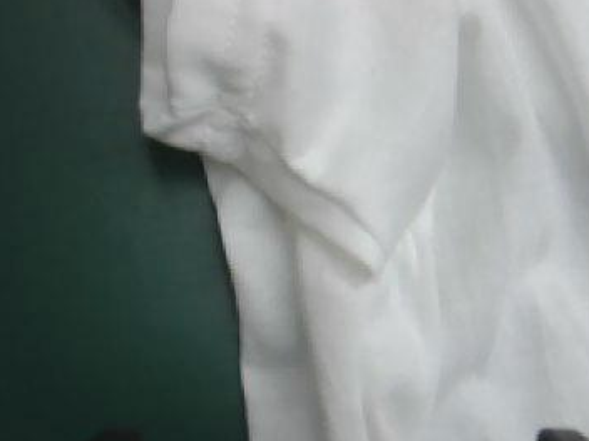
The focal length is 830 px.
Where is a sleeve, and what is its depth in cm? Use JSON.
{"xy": [298, 60], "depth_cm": 19.7}
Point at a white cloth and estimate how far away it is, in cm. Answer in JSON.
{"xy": [542, 162], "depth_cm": 20.7}
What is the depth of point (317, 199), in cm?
19.3
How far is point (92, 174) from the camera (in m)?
0.192
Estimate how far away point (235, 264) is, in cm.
19.1
